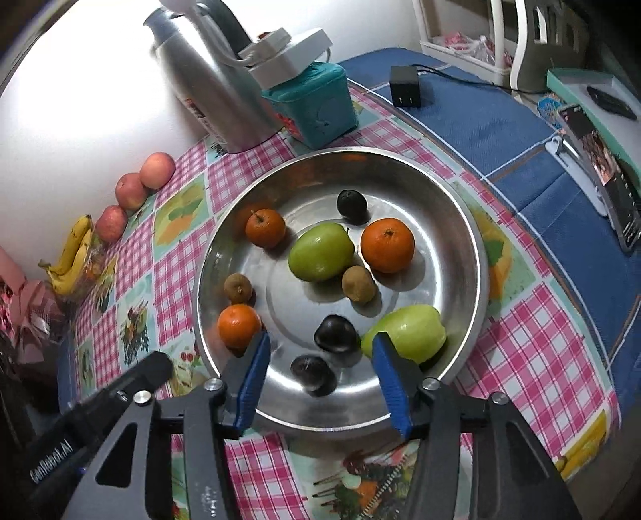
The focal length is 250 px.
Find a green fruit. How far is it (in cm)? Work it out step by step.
Pixel: (323, 251)
Opposite edges: (291, 270), (348, 237)
Size in pixels = sqrt((348 - 291)^2 + (270 - 237)^2) = 66 px
Physical size: about 4.9 cm
Distance = focal length * physical size / size in pixels = 250 * 4.9 / 66 = 18.6 cm
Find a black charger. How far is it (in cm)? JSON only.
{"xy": [404, 78], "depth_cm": 22.0}
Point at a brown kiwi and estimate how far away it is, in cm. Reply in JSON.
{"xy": [236, 287], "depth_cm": 20.4}
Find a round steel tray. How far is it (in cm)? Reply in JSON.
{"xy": [446, 275], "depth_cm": 16.5}
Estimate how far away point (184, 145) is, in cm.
39.9
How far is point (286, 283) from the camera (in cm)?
21.5
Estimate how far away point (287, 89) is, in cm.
19.3
